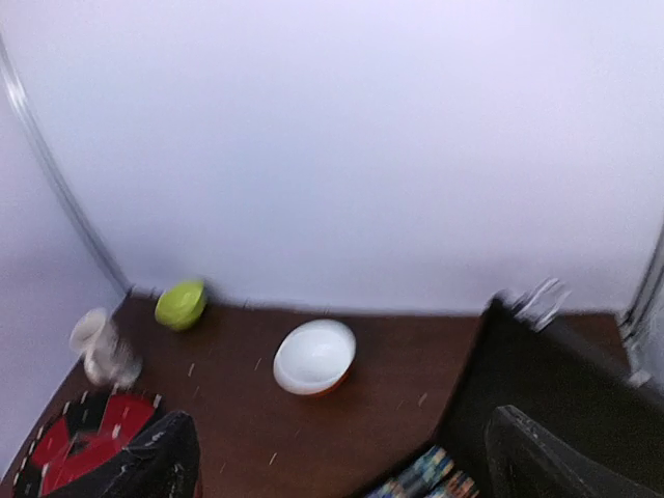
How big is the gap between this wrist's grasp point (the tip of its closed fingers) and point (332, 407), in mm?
429

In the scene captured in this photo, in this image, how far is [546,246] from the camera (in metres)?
0.443

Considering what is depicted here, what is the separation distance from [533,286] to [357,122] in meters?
0.360

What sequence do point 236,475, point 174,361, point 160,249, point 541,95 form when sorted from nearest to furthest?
point 541,95
point 236,475
point 174,361
point 160,249

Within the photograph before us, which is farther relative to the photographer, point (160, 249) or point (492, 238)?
point (160, 249)

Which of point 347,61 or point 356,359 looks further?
point 356,359

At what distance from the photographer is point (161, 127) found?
1.671 ft

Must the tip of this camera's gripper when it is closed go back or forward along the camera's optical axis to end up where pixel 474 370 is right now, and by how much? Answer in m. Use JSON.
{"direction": "forward", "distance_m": 0.217}

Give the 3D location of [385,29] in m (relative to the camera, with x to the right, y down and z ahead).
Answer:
(0.055, -0.246, 0.346)

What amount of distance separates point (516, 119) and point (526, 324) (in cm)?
24.4

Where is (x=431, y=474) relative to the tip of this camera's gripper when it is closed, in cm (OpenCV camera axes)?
(10.5, 20.4, 24.1)

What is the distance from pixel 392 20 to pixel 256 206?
0.344 metres

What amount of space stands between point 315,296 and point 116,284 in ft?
2.046

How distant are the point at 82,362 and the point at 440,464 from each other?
0.789m

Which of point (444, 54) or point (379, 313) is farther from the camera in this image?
point (379, 313)

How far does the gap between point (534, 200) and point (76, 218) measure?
0.980m

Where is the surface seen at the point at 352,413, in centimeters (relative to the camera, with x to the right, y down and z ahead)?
(2.2, 23.9, 46.5)

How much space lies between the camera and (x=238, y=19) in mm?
378

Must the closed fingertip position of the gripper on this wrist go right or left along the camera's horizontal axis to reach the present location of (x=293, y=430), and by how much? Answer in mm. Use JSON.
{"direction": "left", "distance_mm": 65}

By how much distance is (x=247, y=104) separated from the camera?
0.449 m

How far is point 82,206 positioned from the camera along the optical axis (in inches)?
27.87

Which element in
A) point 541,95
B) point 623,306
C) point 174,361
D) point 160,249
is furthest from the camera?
point 160,249

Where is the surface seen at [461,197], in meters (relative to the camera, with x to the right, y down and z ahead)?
(0.164, -0.064, 0.444)

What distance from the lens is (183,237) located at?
0.647m

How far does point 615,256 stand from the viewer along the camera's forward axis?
0.413m

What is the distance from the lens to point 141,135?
530 millimetres

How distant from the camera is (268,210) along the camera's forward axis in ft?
1.794
